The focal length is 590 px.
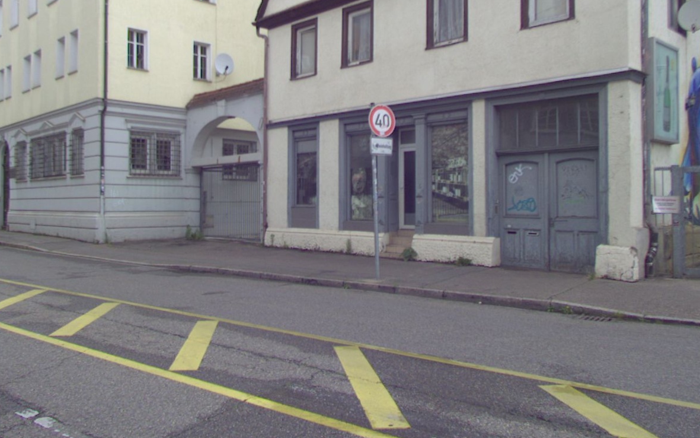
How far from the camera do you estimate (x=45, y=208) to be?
21226 mm

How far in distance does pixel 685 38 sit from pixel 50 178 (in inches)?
786

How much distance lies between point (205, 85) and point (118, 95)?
11.2 ft

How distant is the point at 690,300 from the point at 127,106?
1629 centimetres

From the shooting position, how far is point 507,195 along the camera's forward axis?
12784 mm

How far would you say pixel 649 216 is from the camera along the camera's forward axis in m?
11.4

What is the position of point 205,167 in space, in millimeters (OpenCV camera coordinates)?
(-5009, -1731, 20080)

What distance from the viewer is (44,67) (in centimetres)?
2091

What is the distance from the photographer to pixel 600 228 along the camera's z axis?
37.9 feet

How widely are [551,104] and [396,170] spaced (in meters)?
4.10

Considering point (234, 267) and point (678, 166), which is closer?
point (678, 166)

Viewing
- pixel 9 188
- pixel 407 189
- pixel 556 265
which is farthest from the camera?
pixel 9 188

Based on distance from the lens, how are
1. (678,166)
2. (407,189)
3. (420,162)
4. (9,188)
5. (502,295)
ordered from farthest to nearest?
(9,188)
(407,189)
(420,162)
(678,166)
(502,295)

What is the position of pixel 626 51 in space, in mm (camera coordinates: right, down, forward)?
(4894, -2913, 10908)

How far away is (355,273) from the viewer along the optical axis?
11.9 metres

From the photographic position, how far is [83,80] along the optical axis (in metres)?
18.6

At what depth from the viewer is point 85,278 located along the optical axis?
11332 millimetres

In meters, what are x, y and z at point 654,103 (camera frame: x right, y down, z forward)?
(5.56, -2.08, 11.36)

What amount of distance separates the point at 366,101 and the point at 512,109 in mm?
3585

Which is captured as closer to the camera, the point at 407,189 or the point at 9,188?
the point at 407,189

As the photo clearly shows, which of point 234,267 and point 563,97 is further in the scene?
point 234,267

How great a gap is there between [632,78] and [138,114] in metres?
14.6

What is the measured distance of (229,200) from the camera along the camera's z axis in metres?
22.0
